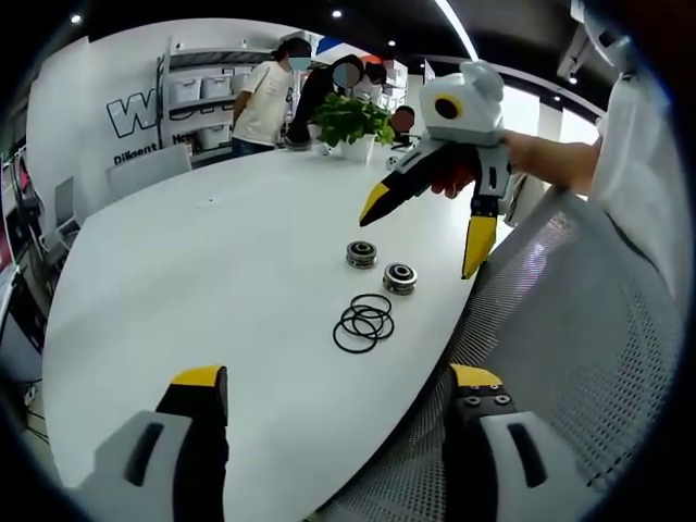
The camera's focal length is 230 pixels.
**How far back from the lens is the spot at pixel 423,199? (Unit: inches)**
22.2

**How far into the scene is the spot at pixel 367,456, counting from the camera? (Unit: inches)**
5.0

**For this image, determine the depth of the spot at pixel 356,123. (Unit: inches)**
30.5

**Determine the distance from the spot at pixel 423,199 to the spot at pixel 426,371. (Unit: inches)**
19.0

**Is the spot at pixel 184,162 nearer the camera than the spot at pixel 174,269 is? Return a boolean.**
False

